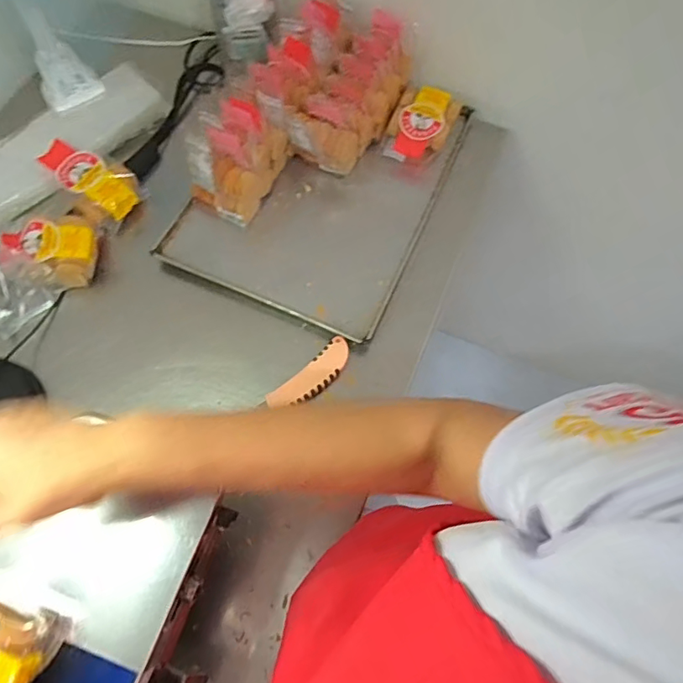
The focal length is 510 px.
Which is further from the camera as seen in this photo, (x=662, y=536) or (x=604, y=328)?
(x=604, y=328)

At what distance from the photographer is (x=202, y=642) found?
20.47 inches

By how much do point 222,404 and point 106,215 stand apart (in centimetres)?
31.2

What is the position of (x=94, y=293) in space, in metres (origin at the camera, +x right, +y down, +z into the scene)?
(-0.333, -0.065, 0.680)

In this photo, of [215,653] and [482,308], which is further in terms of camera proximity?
[482,308]

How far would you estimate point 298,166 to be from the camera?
0.763m

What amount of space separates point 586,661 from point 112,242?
71.5 centimetres

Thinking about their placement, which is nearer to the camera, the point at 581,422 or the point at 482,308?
the point at 581,422

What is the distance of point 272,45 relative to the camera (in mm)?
688

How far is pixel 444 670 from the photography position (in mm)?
212

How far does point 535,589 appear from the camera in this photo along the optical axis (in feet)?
0.682

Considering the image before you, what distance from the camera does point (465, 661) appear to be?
8.15 inches

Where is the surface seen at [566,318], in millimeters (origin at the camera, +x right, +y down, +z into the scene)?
(574, -59, 1287)

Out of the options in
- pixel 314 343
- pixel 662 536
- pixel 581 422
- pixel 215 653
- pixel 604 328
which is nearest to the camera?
pixel 662 536

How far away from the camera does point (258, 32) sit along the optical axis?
0.725 metres

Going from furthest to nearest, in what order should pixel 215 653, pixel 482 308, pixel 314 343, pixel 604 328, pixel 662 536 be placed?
pixel 482 308
pixel 604 328
pixel 314 343
pixel 215 653
pixel 662 536

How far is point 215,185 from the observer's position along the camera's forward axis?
0.657 metres

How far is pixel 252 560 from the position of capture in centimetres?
55.0

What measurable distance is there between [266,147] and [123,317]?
0.979 ft

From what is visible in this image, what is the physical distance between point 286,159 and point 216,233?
0.156 meters

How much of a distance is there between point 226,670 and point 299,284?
444 millimetres

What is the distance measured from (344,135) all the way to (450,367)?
94.9 centimetres

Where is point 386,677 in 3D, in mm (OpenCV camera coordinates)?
(21, 154, 232)
